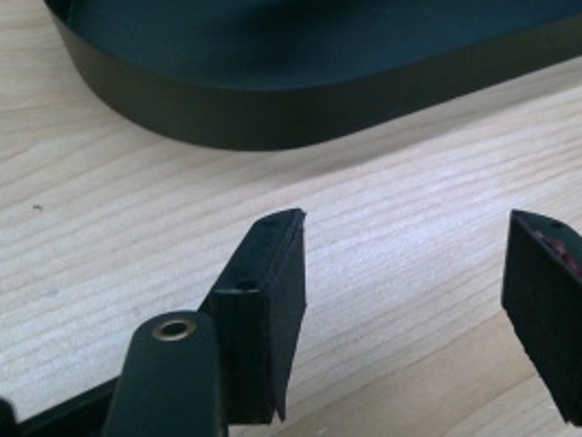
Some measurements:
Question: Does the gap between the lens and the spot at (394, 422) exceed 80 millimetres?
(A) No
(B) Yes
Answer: (B)

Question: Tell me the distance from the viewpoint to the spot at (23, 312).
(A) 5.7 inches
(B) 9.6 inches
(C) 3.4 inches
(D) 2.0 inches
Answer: (A)

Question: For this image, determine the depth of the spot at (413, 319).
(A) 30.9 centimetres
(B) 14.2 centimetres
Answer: (B)

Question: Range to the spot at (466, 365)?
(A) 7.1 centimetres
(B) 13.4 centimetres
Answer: (B)

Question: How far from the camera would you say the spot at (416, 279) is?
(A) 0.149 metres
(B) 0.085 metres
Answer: (A)

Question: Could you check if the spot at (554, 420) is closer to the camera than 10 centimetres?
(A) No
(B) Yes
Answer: (A)

